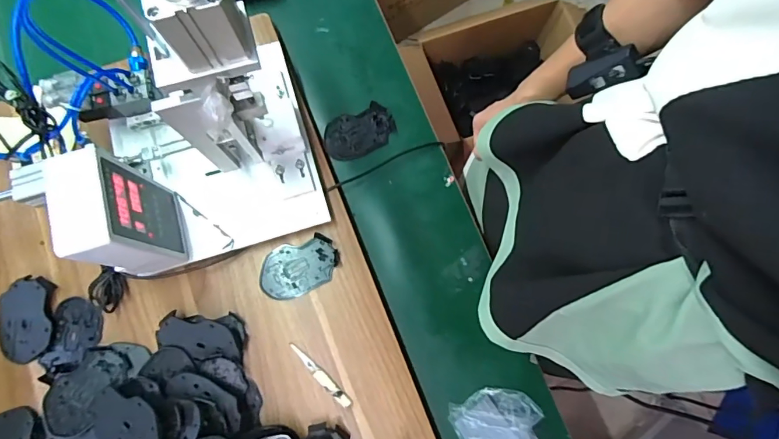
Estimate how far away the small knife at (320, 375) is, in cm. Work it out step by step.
Opposite edges: (290, 342), (349, 407)
Real span across the view ~ 12.0 cm
Apparent span = sqrt((349 - 290)**2 + (407 - 342)**2) = 88 px
Focal length ~ 440 px
Depth = focal length * real span / apparent span = 440 * 12.0 / 88 = 60.0 cm
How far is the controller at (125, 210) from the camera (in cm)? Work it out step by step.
Opposite edges: (47, 211), (181, 212)
Real span across the view ~ 16.4 cm
Apparent span = sqrt((181 - 47)**2 + (212 - 211)**2) = 134 px
Depth = focal length * real span / apparent span = 440 * 16.4 / 134 = 53.9 cm
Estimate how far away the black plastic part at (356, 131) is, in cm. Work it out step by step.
Opposite edges: (325, 148), (393, 117)
Real span across the view ~ 12.1 cm
Apparent span = sqrt((393 - 325)**2 + (148 - 117)**2) = 75 px
Depth = focal length * real span / apparent span = 440 * 12.1 / 75 = 71.0 cm
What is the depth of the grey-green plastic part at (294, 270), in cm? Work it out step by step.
Opposite edges: (260, 287), (336, 248)
Real span across the view ~ 12.5 cm
Apparent span = sqrt((336 - 260)**2 + (287 - 248)**2) = 85 px
Depth = focal length * real span / apparent span = 440 * 12.5 / 85 = 64.7 cm
